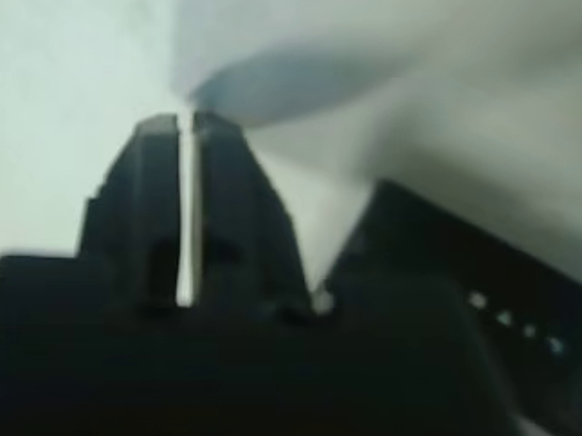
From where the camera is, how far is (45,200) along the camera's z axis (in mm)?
234

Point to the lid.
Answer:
(532, 345)

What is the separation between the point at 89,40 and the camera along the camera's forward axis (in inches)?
4.60

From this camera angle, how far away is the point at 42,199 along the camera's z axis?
23.5 centimetres

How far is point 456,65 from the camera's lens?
9.0cm
